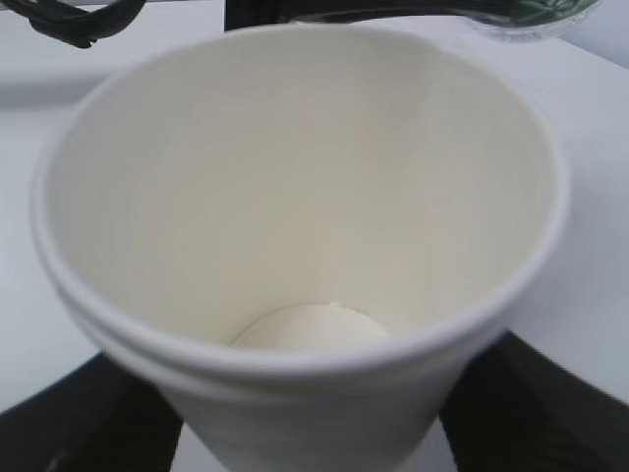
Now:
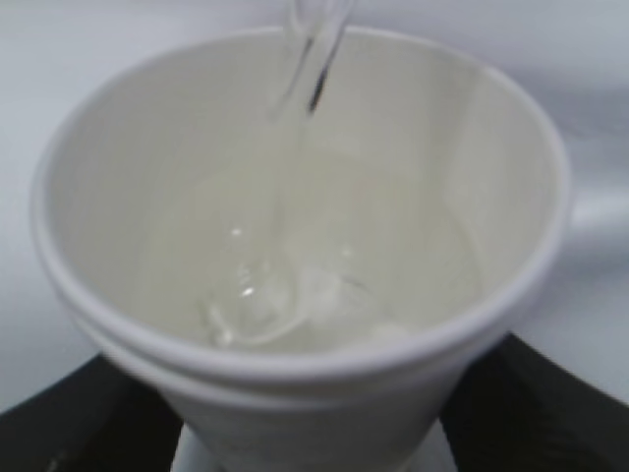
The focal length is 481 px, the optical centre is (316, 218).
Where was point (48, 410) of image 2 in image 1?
on the gripper
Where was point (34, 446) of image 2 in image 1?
on the gripper
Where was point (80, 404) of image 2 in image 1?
on the gripper
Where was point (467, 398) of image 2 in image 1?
on the gripper
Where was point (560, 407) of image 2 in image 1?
on the gripper
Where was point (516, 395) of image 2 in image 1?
on the gripper
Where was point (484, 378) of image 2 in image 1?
on the gripper
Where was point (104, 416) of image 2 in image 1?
on the gripper
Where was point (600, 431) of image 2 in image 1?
on the gripper
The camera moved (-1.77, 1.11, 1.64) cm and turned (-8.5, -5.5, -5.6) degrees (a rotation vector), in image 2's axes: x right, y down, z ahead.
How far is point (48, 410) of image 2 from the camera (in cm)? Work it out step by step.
Same point in image 1: it moves with the camera, so can't triangulate
Estimated depth ~ 7.0 cm
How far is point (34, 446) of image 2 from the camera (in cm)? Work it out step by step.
Same point in image 1: it moves with the camera, so can't triangulate
Estimated depth ~ 6.2 cm
